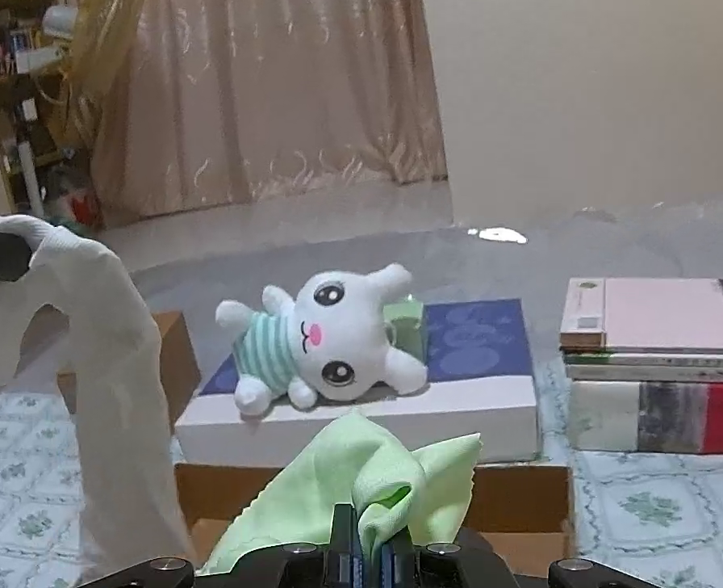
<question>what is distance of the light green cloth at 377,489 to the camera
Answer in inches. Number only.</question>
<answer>4.8</answer>
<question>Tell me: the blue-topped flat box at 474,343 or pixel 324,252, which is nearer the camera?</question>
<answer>blue-topped flat box at 474,343</answer>
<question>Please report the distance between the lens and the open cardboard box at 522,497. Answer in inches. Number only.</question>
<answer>16.4</answer>
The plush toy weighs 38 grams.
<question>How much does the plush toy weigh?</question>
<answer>38 grams</answer>
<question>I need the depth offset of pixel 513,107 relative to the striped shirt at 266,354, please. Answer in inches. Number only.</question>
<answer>27.9</answer>
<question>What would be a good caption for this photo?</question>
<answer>A gripper holds a light green cloth in front of a white plush toy.</answer>
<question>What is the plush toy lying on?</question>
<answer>A white box with a blue top</answer>
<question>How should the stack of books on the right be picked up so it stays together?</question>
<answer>Support it from underneath and keep it level</answer>
